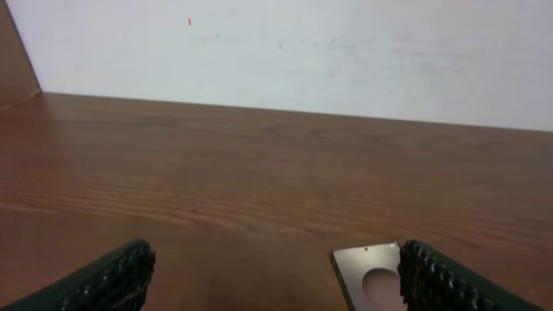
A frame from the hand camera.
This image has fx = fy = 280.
[INFO] depth at the spot at (9, 250) (m): 0.28
[INFO] depth at the pale wall at pixel (302, 43) (m): 0.54
[INFO] depth at the spot at (327, 130) (m): 0.55
[INFO] depth at the spot at (417, 186) (m): 0.41
[INFO] depth at the spot at (530, 125) (m): 0.61
[INFO] depth at the spot at (175, 279) (m): 0.26
[INFO] distance camera to the spot at (390, 271) (m): 0.27
